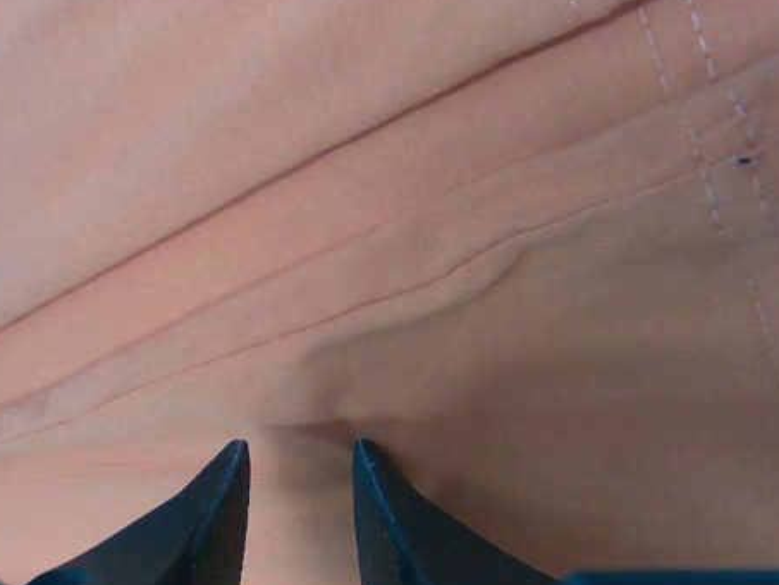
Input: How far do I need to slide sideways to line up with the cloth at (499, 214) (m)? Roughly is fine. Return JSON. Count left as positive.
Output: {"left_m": -0.03}
